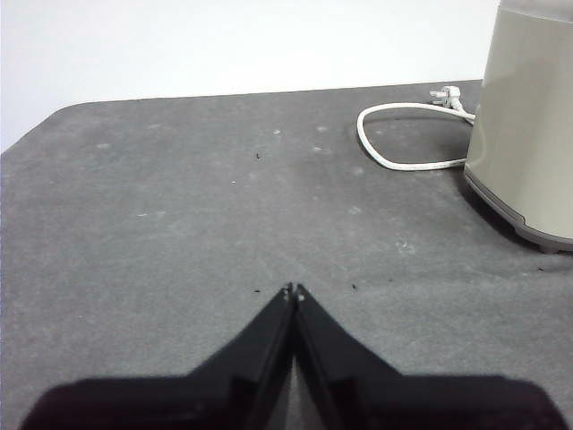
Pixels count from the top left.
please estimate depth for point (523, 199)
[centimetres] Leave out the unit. 31.9
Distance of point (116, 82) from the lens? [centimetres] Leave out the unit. 71.9
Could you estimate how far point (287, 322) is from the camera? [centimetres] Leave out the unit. 10.7
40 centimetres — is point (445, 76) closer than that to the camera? No
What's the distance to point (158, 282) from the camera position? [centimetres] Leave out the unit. 31.7
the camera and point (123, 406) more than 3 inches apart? No
